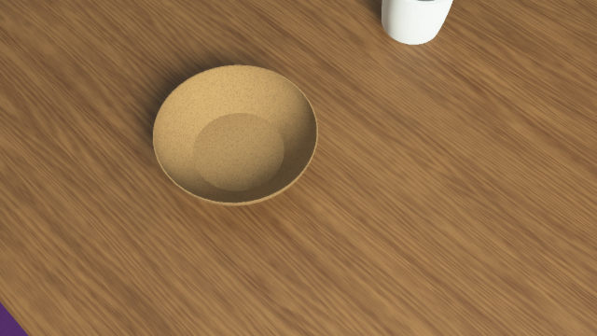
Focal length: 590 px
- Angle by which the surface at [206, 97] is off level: 46°
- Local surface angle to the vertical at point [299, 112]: 37°
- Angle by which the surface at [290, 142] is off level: 38°
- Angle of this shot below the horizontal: 61°
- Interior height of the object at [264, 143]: 3.4 centimetres
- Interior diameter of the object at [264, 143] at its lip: 13.5 centimetres
